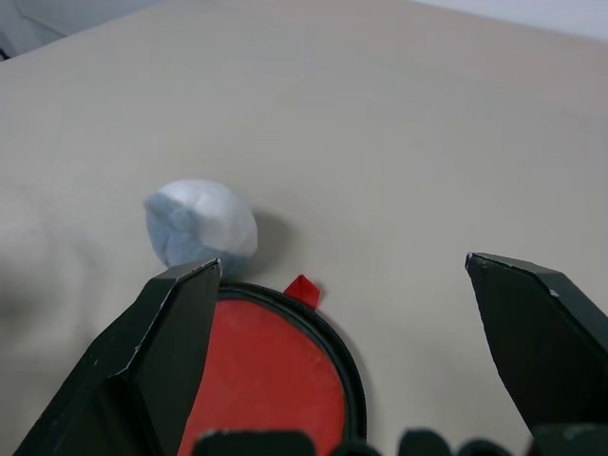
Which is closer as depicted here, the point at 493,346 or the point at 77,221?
the point at 493,346

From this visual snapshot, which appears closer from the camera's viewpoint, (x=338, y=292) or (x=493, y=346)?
(x=493, y=346)

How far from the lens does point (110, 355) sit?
61mm

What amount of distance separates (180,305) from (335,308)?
0.199m

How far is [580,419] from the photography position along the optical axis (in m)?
0.062

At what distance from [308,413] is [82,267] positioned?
8.42 inches

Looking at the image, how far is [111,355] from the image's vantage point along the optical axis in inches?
2.38

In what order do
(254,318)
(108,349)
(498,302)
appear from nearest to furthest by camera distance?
1. (108,349)
2. (498,302)
3. (254,318)

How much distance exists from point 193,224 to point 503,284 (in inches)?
8.05

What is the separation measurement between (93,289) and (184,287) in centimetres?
24.9

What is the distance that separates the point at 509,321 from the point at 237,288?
0.673 ft

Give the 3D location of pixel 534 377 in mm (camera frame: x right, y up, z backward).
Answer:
(46, -30, -73)

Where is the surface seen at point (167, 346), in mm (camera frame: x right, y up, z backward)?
(-24, -22, -68)

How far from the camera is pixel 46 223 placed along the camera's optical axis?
342 mm

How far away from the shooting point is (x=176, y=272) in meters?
0.086

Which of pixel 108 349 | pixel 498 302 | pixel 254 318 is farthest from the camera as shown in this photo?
pixel 254 318

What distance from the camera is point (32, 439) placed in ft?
0.177

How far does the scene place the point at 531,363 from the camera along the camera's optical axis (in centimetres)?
7.4

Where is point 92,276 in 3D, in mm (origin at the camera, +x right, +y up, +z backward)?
(-162, -39, -293)

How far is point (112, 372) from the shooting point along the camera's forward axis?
0.057m

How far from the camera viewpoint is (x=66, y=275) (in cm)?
29.8

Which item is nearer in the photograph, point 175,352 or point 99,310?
point 175,352

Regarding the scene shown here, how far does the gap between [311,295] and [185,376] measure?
0.647 feet
